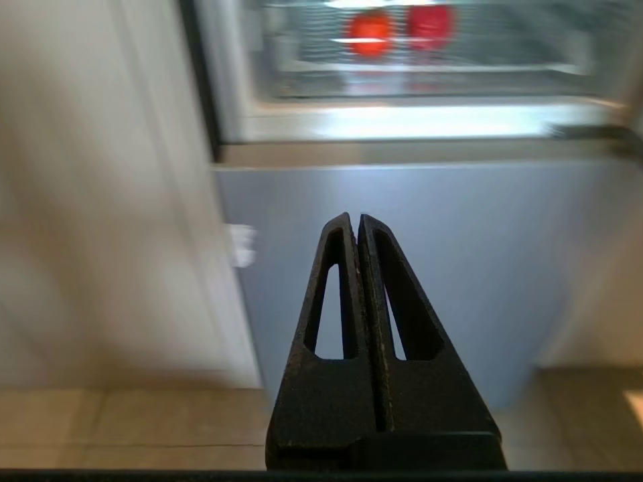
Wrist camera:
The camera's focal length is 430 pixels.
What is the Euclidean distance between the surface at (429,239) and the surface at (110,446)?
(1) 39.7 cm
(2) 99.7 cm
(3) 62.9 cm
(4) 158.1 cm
(2) 99.7 cm
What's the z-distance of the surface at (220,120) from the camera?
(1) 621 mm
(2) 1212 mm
(1) 621 mm
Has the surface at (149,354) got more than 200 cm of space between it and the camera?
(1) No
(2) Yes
(1) No
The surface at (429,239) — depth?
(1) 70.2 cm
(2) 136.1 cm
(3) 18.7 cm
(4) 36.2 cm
(1) 70.2 cm
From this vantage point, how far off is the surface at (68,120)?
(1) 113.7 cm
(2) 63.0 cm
(2) 63.0 cm
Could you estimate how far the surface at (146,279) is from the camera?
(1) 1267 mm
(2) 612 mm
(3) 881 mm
(3) 881 mm
